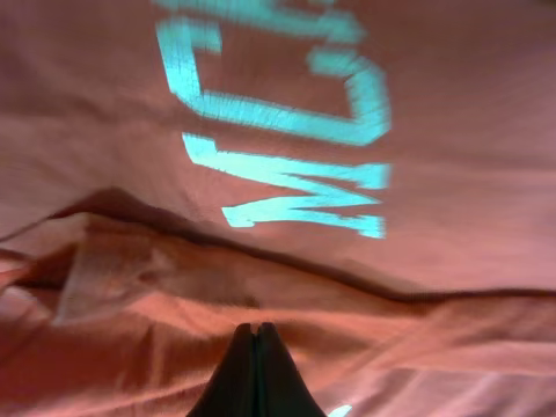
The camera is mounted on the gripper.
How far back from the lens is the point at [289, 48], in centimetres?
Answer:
7.0 cm
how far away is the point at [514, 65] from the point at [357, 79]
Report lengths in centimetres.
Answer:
3.4 cm
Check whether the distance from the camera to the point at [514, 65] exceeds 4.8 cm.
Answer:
Yes
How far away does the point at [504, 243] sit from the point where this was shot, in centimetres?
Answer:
10.3 cm
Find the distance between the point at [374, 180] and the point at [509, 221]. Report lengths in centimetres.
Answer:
4.1 cm
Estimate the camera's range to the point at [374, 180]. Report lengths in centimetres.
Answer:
8.5 cm
